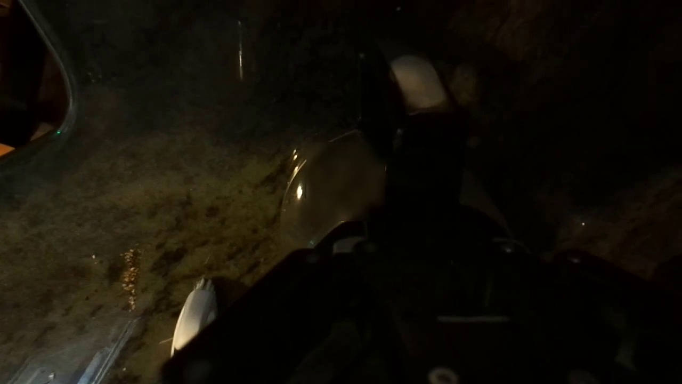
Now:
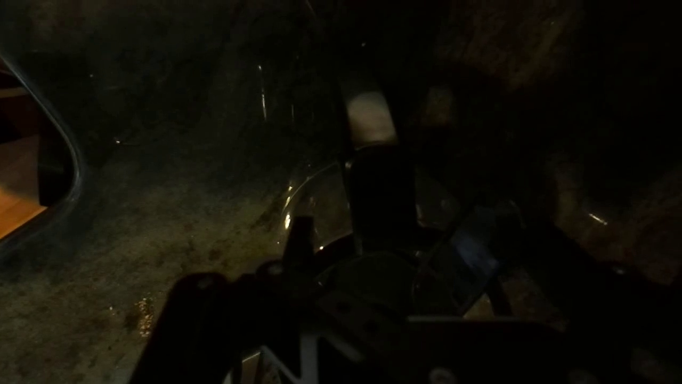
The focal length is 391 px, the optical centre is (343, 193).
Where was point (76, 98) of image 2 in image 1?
[78, 23]
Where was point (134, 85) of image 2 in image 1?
[146, 17]
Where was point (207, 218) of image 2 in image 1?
[209, 172]
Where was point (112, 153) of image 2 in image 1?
[111, 90]
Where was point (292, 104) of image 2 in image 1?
[315, 62]
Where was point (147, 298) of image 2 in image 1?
[134, 250]
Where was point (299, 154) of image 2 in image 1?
[315, 117]
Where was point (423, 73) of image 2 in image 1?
[453, 49]
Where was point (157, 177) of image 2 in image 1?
[160, 123]
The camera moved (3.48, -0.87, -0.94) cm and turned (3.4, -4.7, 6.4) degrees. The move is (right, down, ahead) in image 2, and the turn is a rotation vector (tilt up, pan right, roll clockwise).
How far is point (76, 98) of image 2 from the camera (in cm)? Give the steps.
Match in image 1: (78, 23)
Lens distortion: small
Corrected for the turn = (78, 23) rotated by (-3.4, 4.7, -6.4) degrees = (113, 84)
Disparity in x = 113 - 76 = 37 px
Pixels from centre = 113 - 343 = -230 px
Depth = (focal length * move right - pixels from centre * move ahead) / disparity = (391 * 3.48 - (-230) * (-0.94)) / 37 = (1360.68 - 216.2) / 37 = 1144.48 / 37 = 30.9 cm
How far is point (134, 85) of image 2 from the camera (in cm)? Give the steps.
Match in image 1: (146, 17)
Lens distortion: small
Corrected for the turn = (146, 17) rotated by (-3.4, 4.7, -6.4) degrees = (173, 70)
Disparity in x = 173 - 134 = 39 px
Pixels from centre = 173 - 343 = -170 px
Depth = (focal length * move right - pixels from centre * move ahead) / disparity = (391 * 3.48 - (-170) * (-0.94)) / 39 = (1360.68 - 159.8) / 39 = 1200.88 / 39 = 30.8 cm
